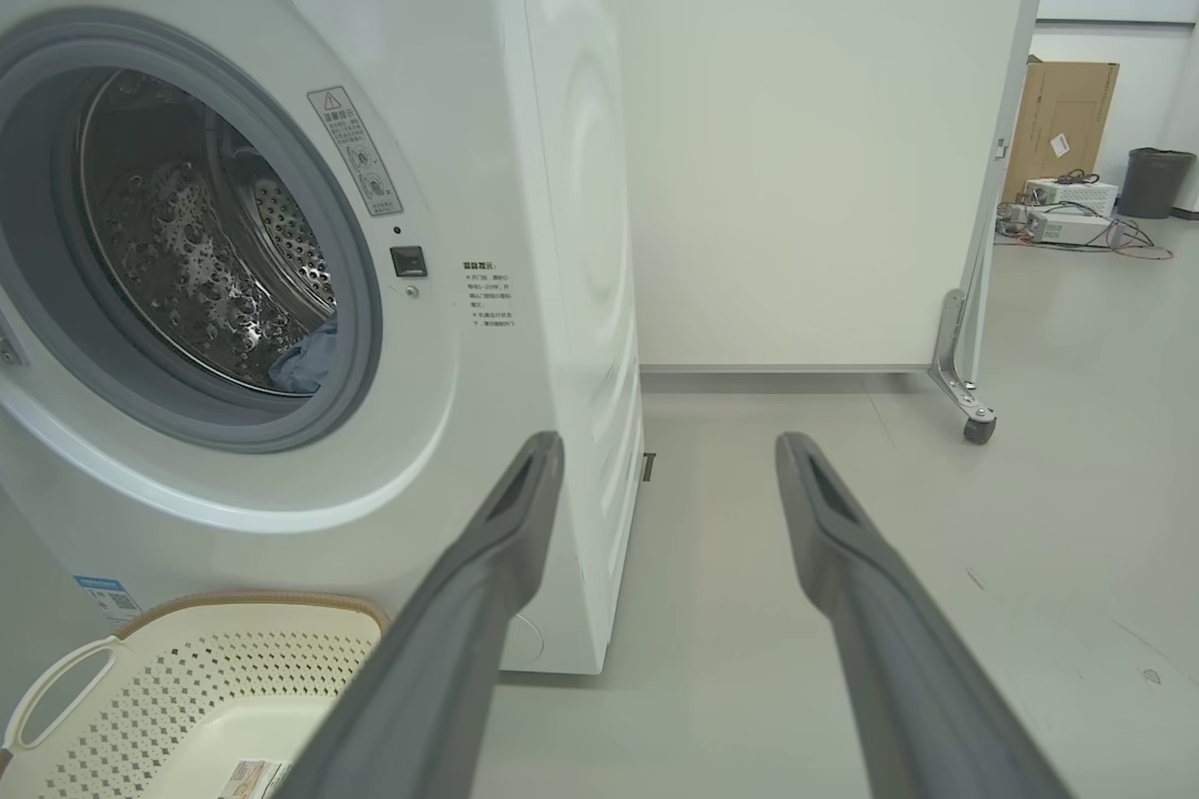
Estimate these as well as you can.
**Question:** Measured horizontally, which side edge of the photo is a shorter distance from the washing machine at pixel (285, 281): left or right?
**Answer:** Left.

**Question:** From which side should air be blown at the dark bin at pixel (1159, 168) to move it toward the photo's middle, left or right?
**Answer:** Right.

